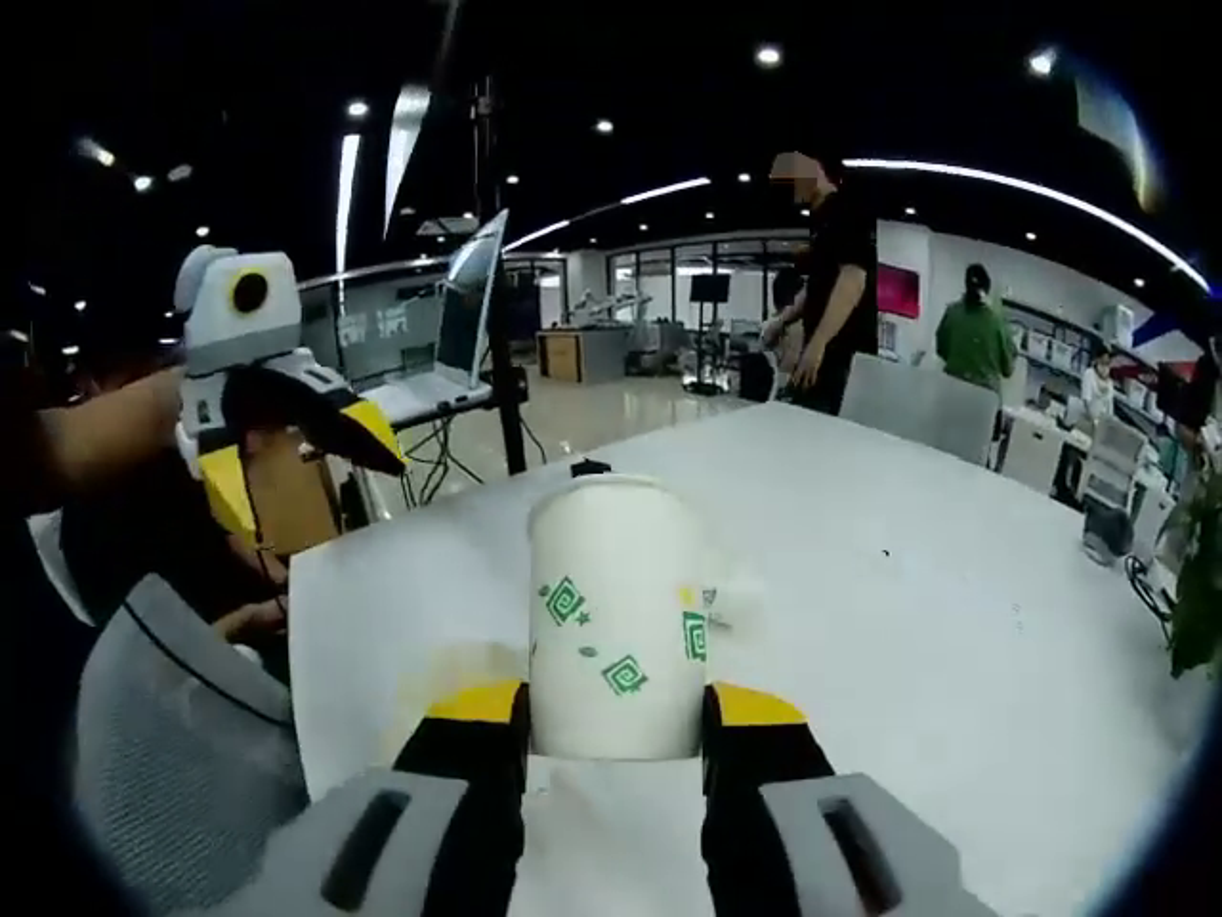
The physical width of the paper cup near (617, 543) comes out to 2.0 inches.
In this image, the depth of the laptop is roughly 22.6 inches.
The distance between the camera and the paper cup near (617, 543) comes out to 4.4 inches.
